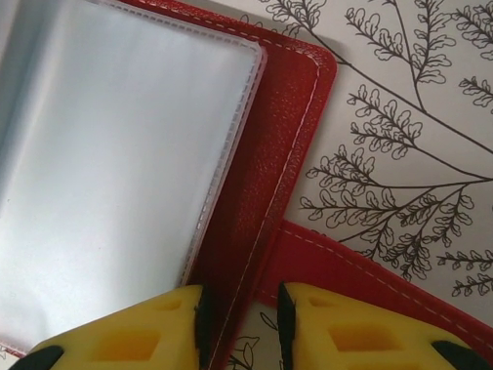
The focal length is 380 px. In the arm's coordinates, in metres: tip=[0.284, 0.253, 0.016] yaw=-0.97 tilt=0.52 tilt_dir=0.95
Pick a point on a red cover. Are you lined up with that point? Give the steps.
Red cover: at (251, 251)
Where the gripper would land: (246, 299)
Gap right in the picture ≈ 0.001 m
Gap up in the picture ≈ 0.012 m
Picture right, in the arm's axes = (cos(yaw), sin(yaw)) = (cos(-0.97), sin(-0.97)) = (0.565, -0.825)
Picture up, in the arm's axes = (-sin(yaw), cos(yaw)) = (0.825, 0.565)
Move = gap right × picture right + gap up × picture up = 0.001 × (0.565, -0.825) + 0.012 × (0.825, 0.565) = (0.010, 0.006) m
Target = tip + move = (0.284, 0.253) + (0.010, 0.006) = (0.294, 0.259) m
Length of the move = √(0.010² + 0.006²) = 0.012 m
Lined up (within 0.02 m)? 0.012 < 0.02, so yes
